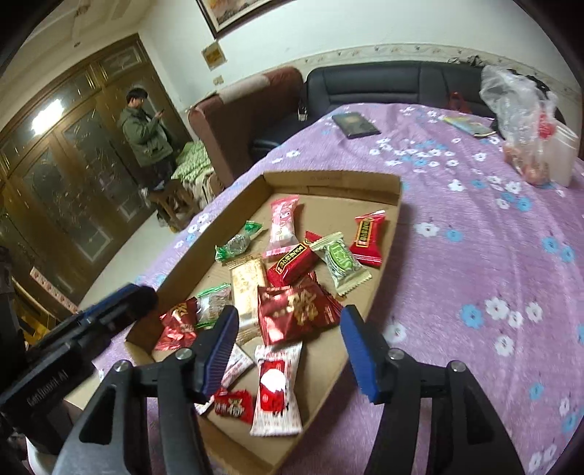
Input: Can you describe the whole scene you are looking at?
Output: A shallow cardboard tray of wrapped candies in red, green, pink and white sits on a purple tablecloth with a flower pattern. Black gripper fingers reach in from the bottom of the view. Behind the table there is a dark padded seat, and a person stands near wooden doors with glass panes.
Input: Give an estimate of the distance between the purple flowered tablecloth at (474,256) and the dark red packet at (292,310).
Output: Roughly 18.6 centimetres.
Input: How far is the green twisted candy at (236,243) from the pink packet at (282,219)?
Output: I get 6.0 centimetres.
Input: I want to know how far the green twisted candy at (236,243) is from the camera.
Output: It's roughly 25.9 centimetres from the lens.
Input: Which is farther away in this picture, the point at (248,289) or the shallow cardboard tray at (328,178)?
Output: The shallow cardboard tray is farther.
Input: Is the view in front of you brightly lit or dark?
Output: Brightly lit
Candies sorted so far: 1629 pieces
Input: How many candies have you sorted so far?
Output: 1629 pieces
